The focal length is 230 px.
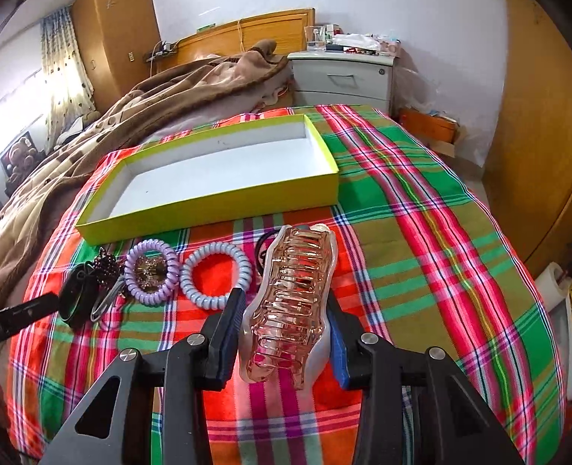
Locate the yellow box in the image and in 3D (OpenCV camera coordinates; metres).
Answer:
[206, 214], at (-0.067, -0.016, 0.189)

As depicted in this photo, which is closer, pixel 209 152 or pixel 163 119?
pixel 209 152

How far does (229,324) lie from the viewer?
0.082m

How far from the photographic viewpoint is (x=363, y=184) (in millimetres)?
213

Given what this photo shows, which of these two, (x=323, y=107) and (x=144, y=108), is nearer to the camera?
(x=323, y=107)

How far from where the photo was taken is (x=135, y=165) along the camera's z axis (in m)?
0.281

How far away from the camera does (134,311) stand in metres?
0.142

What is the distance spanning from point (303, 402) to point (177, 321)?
9.6 cm

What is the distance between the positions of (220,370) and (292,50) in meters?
1.350

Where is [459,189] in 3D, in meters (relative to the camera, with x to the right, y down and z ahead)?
(0.189, -0.047, 0.198)

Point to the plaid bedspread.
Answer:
(414, 248)

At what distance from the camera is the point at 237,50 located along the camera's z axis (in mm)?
1095

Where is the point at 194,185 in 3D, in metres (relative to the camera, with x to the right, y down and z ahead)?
(-0.100, -0.052, 0.239)

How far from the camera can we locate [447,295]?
0.424ft

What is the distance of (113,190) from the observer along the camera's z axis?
251mm

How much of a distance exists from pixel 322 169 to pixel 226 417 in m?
0.220

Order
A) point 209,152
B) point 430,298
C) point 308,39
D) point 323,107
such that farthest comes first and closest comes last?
point 308,39 > point 323,107 > point 209,152 > point 430,298

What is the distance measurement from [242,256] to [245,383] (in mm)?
86

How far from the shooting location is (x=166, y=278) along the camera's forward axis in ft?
0.507
